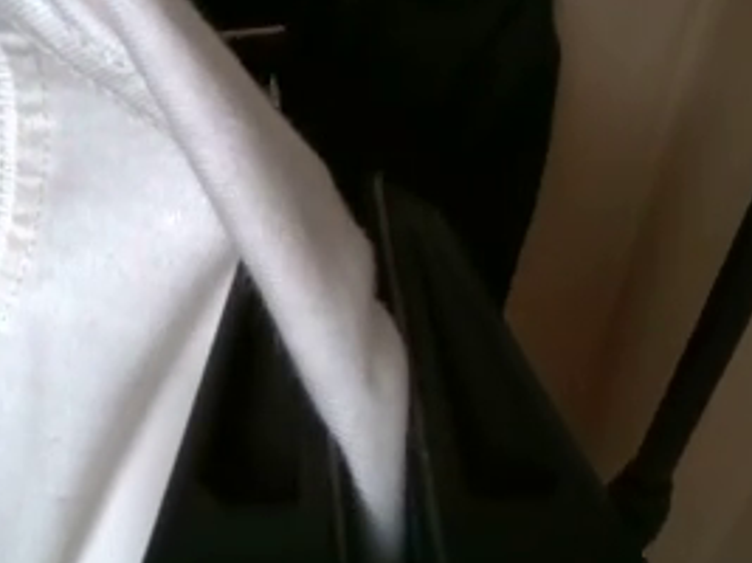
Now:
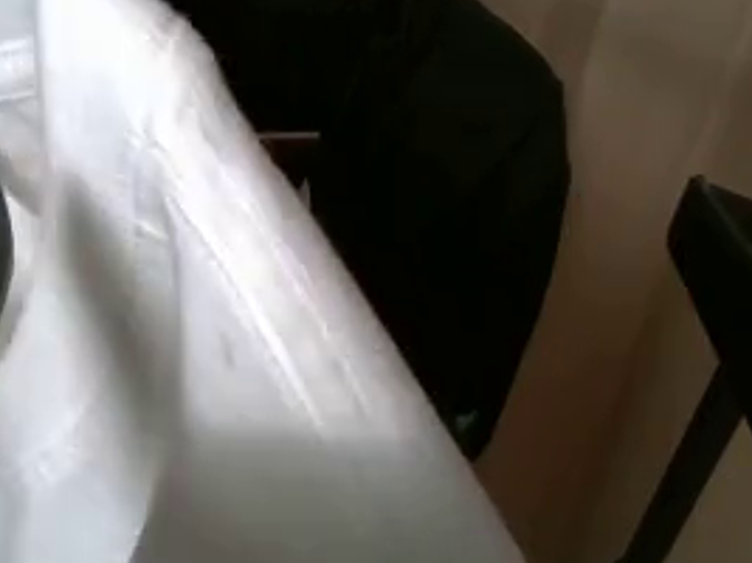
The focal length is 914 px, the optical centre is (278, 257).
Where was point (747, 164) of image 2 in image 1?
[748, 40]
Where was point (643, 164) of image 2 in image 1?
[639, 43]
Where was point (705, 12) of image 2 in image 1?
out of view
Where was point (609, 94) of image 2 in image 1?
out of view
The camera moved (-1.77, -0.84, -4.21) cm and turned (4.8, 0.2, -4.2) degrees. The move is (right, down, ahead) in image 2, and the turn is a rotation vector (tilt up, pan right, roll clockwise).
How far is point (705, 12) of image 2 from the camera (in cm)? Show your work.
In image 1: out of view, so can't triangulate
Depth by eye ≈ 66.6 cm
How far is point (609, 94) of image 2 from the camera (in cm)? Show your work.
In image 1: out of view, so can't triangulate
Depth by eye ≈ 74.9 cm
